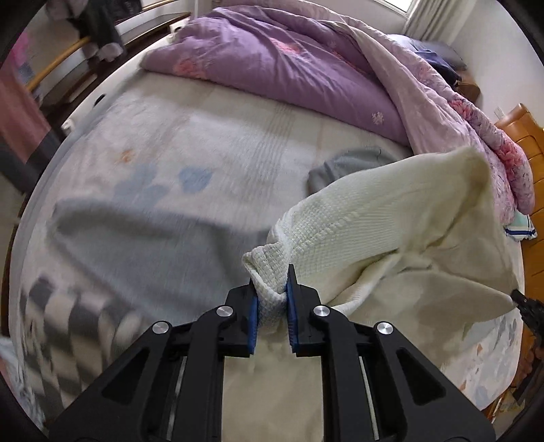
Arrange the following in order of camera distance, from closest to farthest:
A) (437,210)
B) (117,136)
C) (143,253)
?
(437,210)
(143,253)
(117,136)

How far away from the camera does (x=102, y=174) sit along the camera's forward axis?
258 mm

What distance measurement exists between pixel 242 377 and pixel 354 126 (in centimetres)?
49.9

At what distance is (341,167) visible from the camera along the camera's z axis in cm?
34.0

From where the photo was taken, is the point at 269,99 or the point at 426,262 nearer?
the point at 426,262

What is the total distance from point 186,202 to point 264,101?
0.275 meters

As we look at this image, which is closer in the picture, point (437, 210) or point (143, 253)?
point (437, 210)

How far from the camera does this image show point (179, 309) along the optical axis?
22.0cm

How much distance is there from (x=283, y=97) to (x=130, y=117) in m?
0.322

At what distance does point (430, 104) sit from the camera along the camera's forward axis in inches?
13.00

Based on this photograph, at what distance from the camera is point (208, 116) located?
347 mm

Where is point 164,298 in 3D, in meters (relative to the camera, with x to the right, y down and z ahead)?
(-0.134, 0.099, 0.222)

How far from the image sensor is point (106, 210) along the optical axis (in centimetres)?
24.1

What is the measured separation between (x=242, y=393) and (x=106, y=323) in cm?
20.5

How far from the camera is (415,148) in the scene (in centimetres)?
38.7

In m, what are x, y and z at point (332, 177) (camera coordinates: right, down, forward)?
(0.098, -0.068, 0.325)

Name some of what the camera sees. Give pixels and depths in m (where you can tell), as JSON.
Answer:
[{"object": "bed", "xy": [204, 143], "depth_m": 0.320}, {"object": "purple quilt", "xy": [289, 61], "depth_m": 0.359}, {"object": "large cream waffle-knit garment", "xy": [391, 221]}]

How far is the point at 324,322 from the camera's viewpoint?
0.068m
